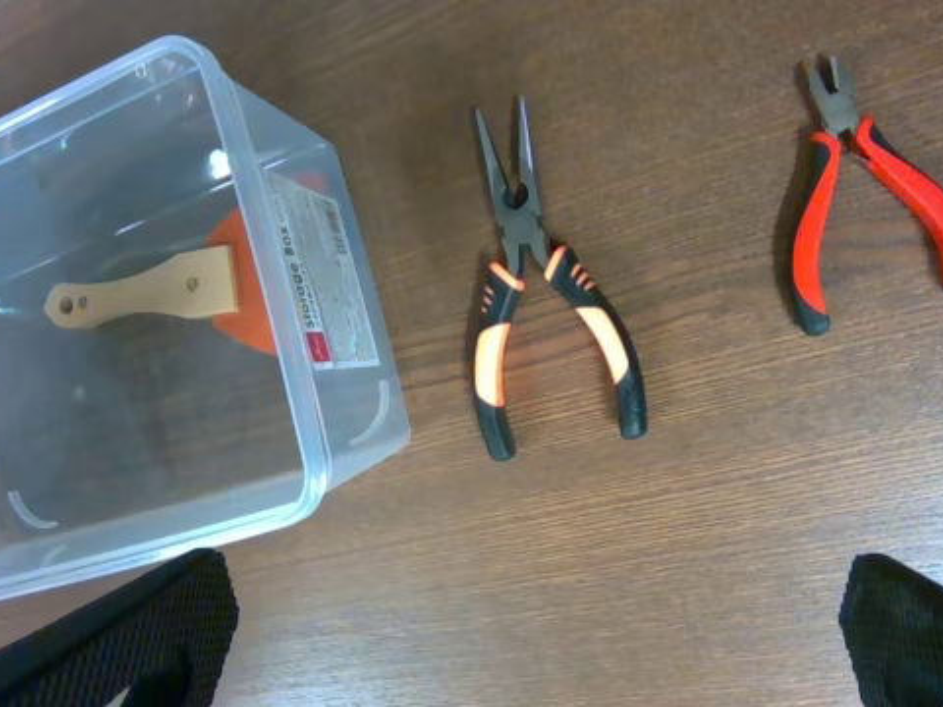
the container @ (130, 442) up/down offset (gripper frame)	0.130 m down
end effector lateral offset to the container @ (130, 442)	0.238 m to the left
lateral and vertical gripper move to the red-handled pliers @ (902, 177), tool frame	0.144 m to the right and 0.030 m up
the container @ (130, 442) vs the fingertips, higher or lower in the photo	higher
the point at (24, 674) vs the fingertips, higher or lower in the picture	lower
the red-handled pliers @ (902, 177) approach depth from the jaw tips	0.185 m
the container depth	0.368 m
